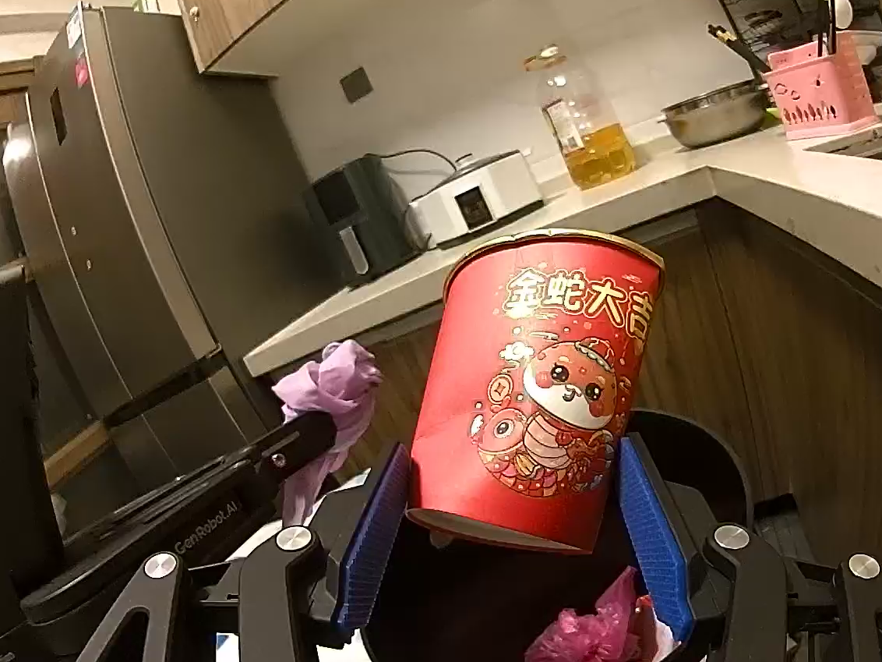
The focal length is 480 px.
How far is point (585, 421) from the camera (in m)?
0.113
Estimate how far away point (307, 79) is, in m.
1.228
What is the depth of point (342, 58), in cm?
119.0
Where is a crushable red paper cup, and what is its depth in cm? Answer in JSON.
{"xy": [532, 380], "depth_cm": 11.5}
